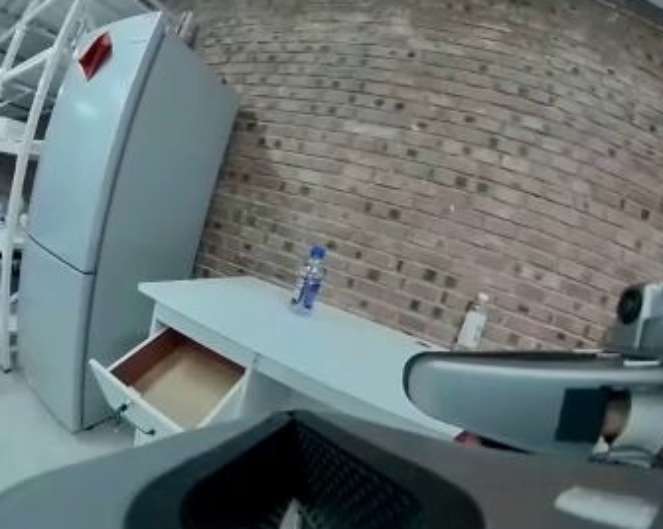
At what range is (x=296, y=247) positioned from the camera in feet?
3.900

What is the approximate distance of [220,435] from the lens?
8.0cm

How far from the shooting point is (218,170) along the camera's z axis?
120.5 cm

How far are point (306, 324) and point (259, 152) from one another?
0.809m

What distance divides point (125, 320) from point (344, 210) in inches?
36.72

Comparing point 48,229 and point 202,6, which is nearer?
point 48,229

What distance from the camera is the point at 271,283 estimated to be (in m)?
1.209

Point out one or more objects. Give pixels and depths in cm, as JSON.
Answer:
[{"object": "grey fridge", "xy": [109, 206], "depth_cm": 73.9}]

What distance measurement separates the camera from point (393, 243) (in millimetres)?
1101

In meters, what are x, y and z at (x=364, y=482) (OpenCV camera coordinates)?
(0.010, 0.055, 0.066)

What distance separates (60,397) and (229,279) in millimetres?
806

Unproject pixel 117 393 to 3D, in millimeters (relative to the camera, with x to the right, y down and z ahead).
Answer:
(-462, 288, 518)

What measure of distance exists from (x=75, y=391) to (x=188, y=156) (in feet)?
3.143

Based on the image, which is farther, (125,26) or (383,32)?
(383,32)

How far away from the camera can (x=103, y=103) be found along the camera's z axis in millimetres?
695

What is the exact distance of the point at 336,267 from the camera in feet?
3.780

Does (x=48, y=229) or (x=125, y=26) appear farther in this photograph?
(x=48, y=229)

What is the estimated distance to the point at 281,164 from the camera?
1205 mm
